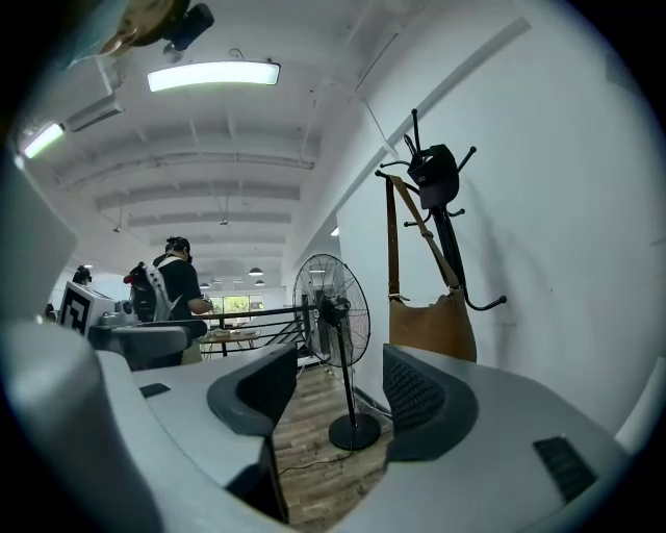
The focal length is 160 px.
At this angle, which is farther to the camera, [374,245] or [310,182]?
[310,182]

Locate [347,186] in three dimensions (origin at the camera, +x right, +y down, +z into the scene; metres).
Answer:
(0.121, -0.844, 1.520)

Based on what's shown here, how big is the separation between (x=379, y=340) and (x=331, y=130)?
2.639 metres

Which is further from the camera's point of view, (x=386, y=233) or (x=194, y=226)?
(x=194, y=226)

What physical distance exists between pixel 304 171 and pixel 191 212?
122.16 inches

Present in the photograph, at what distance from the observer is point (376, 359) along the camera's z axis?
1.219 metres

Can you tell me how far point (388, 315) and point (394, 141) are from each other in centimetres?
129.4

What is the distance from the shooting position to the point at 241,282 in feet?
16.046

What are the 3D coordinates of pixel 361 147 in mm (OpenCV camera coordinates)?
(243, -1121, 1237)

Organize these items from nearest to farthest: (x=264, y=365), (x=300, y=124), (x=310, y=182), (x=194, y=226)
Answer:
(x=264, y=365), (x=300, y=124), (x=310, y=182), (x=194, y=226)

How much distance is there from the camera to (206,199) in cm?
281.0

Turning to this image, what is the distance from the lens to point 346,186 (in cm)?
153.2

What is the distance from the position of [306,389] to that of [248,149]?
11.655ft

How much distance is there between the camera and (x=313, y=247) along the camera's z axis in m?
3.055

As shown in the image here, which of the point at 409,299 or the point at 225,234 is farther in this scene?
the point at 225,234

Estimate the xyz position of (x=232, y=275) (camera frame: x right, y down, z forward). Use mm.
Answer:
(-3536, 241, 4859)

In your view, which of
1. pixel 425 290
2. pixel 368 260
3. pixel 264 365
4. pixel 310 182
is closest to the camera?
pixel 264 365

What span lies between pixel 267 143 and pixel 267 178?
946 mm

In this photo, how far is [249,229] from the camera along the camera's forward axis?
13.413 ft

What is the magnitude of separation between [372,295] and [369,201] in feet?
2.637

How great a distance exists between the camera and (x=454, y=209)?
0.642m

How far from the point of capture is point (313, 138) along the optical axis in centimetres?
206.3

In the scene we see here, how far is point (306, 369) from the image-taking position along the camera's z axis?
258.6 cm
